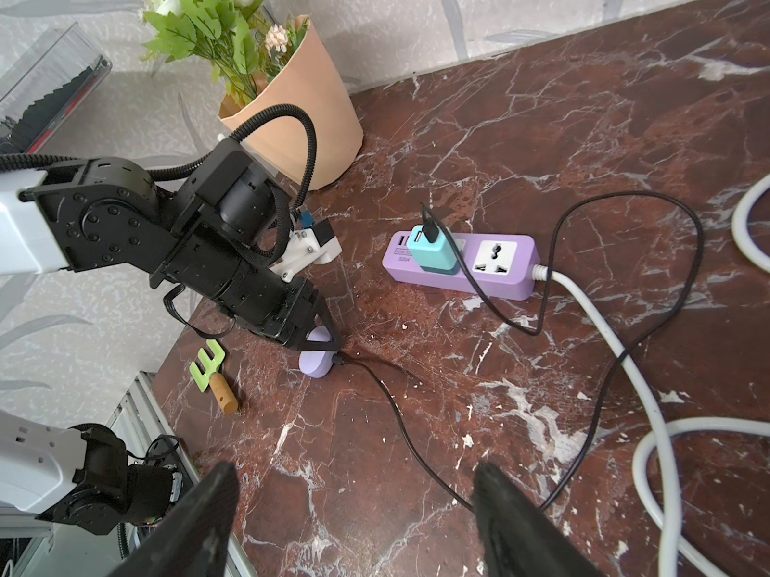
The power strip lies ahead of the gripper tips, along the gripper axis, by 226 millimeters.
The lateral move that lines the hand up with the power strip is 140 millimeters to the right.
